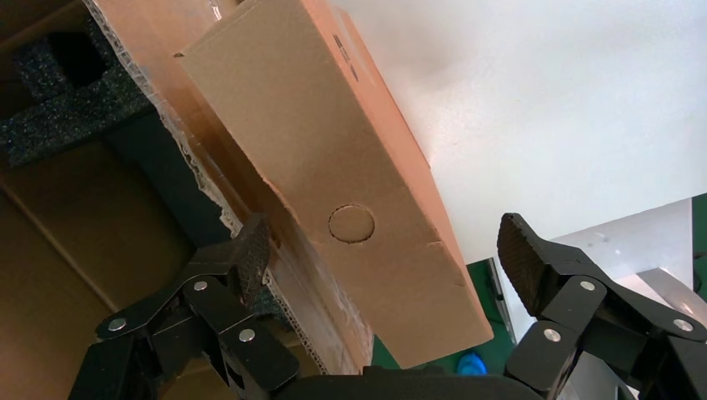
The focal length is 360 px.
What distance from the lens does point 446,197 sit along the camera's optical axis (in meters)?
0.425

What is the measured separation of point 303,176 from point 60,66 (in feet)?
1.055

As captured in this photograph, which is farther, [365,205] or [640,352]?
[365,205]

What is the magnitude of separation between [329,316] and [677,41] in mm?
409

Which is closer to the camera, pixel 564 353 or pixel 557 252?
pixel 564 353

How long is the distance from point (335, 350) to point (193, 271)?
0.184 meters

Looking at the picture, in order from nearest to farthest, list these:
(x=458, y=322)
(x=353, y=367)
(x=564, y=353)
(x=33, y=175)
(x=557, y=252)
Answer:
(x=564, y=353)
(x=557, y=252)
(x=458, y=322)
(x=353, y=367)
(x=33, y=175)

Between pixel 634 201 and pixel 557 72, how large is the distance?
186 mm

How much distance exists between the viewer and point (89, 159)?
1.394 feet

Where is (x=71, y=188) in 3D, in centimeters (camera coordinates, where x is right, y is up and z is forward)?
(-32.3, 1.8, 41.0)

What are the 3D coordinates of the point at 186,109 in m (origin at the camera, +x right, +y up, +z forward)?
(-0.090, 0.051, 0.194)

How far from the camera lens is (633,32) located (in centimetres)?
33.8

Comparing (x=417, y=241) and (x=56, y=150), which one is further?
(x=56, y=150)

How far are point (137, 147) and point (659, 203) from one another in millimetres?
623

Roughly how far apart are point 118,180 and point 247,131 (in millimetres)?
409

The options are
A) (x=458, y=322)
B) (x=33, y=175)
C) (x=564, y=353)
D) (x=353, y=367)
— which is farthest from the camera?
(x=33, y=175)

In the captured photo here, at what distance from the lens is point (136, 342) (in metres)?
0.089

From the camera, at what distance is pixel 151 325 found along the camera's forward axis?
9.5 cm

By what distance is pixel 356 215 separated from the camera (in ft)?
0.483

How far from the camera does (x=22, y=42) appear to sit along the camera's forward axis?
1.049ft

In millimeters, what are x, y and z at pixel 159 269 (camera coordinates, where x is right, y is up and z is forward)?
(-262, -88, 485)

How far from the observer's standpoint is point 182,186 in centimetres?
48.4

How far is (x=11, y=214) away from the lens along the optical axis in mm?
367
